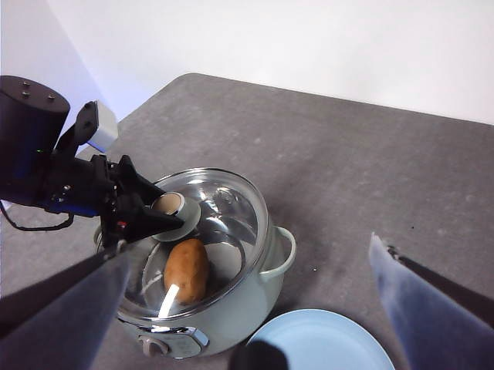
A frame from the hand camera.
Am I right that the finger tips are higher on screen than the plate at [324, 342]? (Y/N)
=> Y
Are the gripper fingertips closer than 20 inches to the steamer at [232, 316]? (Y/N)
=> Y
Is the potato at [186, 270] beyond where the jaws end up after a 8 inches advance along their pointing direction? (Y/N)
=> Y
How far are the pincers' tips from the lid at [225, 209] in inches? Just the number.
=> 16.8
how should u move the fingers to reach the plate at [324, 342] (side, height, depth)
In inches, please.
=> 3.7 right, then 11.3 down, then 9.3 forward
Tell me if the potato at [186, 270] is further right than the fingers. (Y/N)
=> N
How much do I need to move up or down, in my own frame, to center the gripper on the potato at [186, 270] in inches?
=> 8.0 down
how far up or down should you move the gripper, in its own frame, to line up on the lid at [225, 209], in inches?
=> 6.6 down
